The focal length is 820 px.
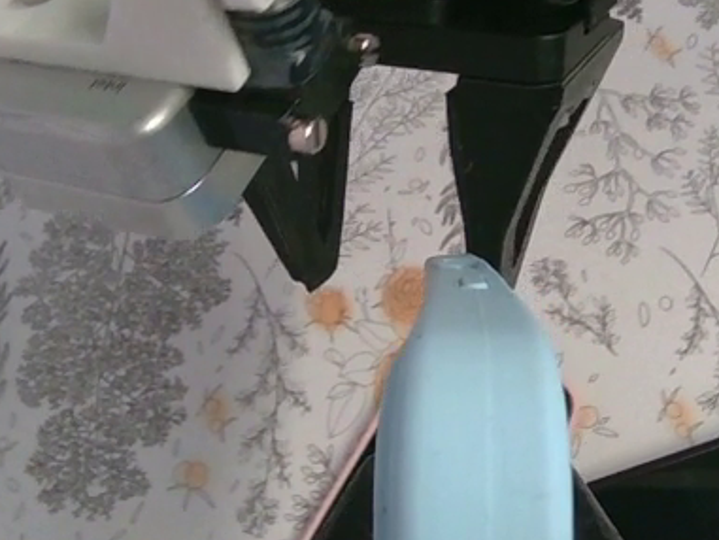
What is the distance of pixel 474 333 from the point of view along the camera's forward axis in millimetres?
68

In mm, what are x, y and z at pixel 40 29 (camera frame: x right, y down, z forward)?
(-45, -35, 120)

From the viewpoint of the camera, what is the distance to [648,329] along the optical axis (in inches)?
13.94

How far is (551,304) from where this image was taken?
0.367 metres

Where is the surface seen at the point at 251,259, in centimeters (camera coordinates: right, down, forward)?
(-5.0, -0.6, 40.4)

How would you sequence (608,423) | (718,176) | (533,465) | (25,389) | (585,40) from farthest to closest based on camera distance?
1. (25,389)
2. (718,176)
3. (608,423)
4. (585,40)
5. (533,465)

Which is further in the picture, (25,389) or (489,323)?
(25,389)

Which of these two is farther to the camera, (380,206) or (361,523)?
(380,206)

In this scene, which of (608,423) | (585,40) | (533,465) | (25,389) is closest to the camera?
(533,465)

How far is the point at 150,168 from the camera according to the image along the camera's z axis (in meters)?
0.117

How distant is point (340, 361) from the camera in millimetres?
378

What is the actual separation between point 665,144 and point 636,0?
8.7cm

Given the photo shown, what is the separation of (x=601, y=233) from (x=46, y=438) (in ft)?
0.887

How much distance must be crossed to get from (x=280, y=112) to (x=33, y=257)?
348 mm

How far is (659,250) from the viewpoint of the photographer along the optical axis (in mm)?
365

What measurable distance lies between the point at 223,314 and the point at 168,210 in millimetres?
277

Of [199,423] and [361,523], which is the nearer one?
[361,523]

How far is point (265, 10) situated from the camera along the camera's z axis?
10.3 cm

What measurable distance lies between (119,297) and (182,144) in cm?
30.9

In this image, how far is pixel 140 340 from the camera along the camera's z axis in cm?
40.0

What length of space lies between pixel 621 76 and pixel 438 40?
27.7 cm

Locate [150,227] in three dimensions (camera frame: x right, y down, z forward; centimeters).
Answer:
(-3.2, -0.7, 12.9)

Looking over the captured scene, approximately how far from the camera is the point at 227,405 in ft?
1.251
